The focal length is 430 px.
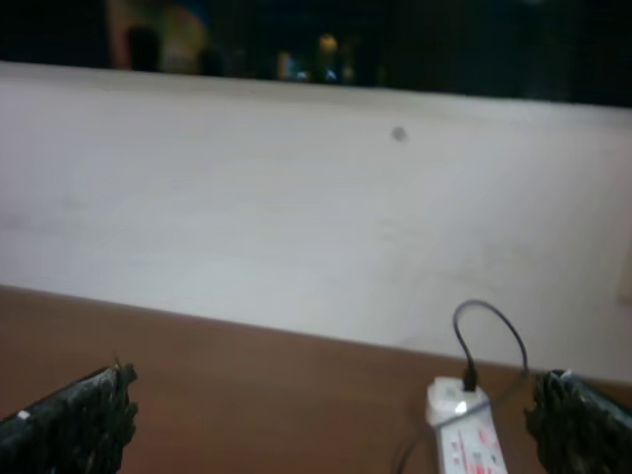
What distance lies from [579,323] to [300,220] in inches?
17.40

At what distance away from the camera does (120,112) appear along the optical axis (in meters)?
0.673

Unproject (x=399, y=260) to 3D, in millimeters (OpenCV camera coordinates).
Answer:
(127, 35, 642)

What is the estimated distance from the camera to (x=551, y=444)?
0.088 meters

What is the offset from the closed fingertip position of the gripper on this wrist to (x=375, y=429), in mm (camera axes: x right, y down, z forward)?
(67, 194, 408)

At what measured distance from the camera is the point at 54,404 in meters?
0.074

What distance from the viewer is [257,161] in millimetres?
647

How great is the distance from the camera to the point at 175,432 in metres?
0.483

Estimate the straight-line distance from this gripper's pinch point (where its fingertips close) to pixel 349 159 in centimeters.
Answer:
54.4

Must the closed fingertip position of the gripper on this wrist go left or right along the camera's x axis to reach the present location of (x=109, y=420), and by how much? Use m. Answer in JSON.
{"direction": "left", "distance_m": 0.046}

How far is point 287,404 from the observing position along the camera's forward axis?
53.9cm

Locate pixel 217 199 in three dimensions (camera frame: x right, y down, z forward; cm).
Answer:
(-15.2, -5.9, 67.6)

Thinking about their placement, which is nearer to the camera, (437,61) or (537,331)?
(437,61)

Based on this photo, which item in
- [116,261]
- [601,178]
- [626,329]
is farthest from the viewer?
[116,261]

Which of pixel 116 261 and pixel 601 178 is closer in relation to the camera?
pixel 601 178

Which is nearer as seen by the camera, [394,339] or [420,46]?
[420,46]

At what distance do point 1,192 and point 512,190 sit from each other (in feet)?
2.721

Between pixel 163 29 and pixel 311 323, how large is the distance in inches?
19.50

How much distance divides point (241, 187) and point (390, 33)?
30.6 cm

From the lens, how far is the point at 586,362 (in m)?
0.623

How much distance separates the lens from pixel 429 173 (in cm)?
59.8

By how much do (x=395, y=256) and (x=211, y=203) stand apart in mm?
298

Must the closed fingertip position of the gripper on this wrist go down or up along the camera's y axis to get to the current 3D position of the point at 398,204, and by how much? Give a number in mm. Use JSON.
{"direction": "up", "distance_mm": 82}

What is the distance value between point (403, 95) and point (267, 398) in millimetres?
440

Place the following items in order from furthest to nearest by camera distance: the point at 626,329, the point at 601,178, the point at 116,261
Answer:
the point at 116,261 → the point at 626,329 → the point at 601,178

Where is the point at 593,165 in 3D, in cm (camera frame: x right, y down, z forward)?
(36.9, -9.6, 54.8)

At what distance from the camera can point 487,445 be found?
449mm
